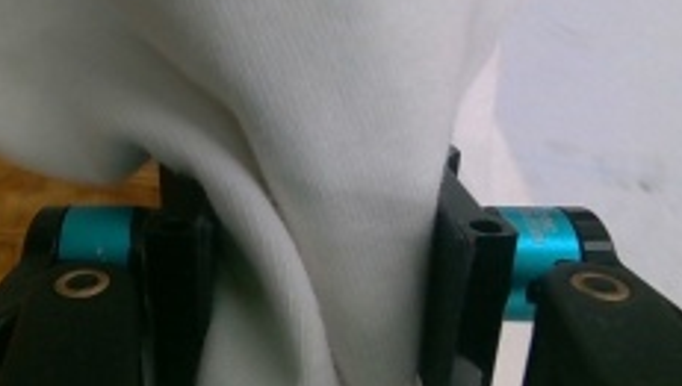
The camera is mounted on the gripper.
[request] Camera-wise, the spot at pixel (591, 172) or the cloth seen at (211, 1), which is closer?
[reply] the cloth seen at (211, 1)
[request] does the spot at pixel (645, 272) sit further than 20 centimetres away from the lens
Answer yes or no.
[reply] yes
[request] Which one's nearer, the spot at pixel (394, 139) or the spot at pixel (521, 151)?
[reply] the spot at pixel (394, 139)
